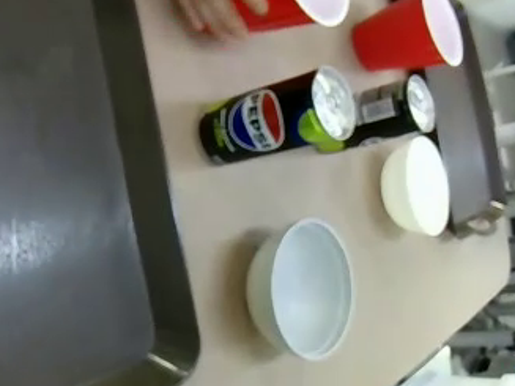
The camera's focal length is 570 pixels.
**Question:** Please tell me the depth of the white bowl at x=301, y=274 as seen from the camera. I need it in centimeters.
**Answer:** 50.1 cm, roughly.

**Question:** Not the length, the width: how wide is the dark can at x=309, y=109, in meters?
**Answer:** I'd estimate 0.046 m.

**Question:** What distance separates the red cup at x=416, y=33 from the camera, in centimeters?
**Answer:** The depth is 54.7 cm.

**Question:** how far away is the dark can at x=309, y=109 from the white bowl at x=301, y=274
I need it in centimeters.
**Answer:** Straight line: 18.1 cm.

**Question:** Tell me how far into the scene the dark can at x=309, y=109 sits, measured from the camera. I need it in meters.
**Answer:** Somewhere near 0.367 m.

